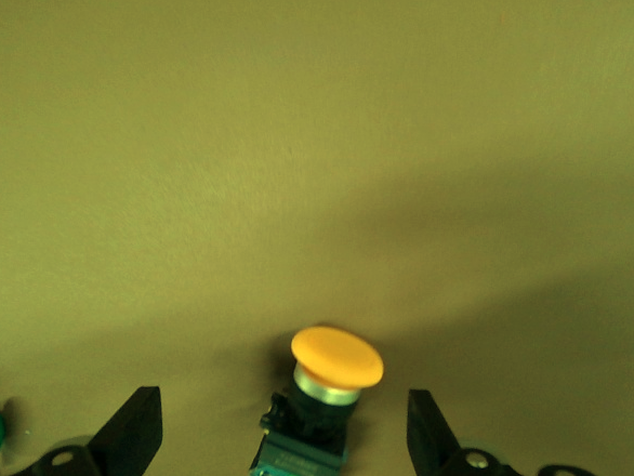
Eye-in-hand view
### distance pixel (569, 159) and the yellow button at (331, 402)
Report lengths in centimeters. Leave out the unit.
13.8

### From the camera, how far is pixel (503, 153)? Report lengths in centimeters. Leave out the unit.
17.5

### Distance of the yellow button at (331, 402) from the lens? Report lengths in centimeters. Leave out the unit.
16.4

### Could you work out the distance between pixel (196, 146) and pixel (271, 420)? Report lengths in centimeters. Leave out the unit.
12.5

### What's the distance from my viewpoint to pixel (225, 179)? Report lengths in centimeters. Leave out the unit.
19.0

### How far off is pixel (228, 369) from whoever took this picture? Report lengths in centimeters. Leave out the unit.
19.8

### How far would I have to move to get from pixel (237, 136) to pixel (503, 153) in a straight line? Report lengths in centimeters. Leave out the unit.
11.5

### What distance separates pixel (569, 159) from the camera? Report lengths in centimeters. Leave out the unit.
17.2

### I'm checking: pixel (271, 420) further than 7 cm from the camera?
yes

